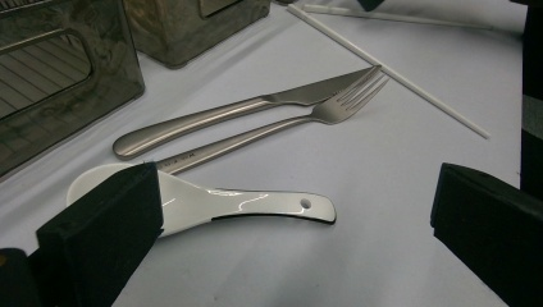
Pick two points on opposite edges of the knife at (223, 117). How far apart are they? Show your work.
True size ~ 20.4 cm
Edges: (113, 150), (360, 77)
Size in the image = sqrt((360 - 113)**2 + (150 - 77)**2) = 258 px
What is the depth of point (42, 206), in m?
0.147
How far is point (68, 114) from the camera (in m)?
0.169
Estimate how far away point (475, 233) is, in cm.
7.3
